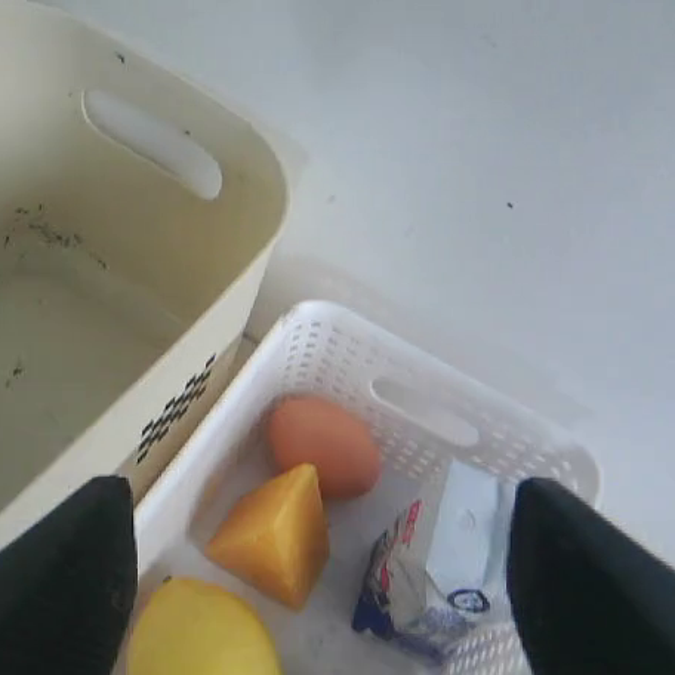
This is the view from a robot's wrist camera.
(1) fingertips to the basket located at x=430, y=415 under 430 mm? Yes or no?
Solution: yes
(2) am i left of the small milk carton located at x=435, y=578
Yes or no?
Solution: yes
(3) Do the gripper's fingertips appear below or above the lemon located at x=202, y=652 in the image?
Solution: above
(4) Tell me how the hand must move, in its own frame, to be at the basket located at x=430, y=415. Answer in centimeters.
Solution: right: 5.1 cm, then down: 8.1 cm, then forward: 19.6 cm
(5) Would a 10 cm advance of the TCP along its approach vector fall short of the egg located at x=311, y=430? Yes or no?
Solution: yes
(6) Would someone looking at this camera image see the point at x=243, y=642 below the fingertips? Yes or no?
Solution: yes
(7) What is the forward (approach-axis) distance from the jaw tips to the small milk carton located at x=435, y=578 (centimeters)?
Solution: 9.6 cm
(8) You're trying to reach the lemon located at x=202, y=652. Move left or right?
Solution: left
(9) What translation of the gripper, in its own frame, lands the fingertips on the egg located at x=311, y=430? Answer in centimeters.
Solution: left: 0.3 cm, then down: 8.8 cm, then forward: 19.5 cm
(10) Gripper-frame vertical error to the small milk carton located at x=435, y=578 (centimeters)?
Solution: down: 8.9 cm
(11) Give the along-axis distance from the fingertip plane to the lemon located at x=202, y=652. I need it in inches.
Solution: 4.0 in
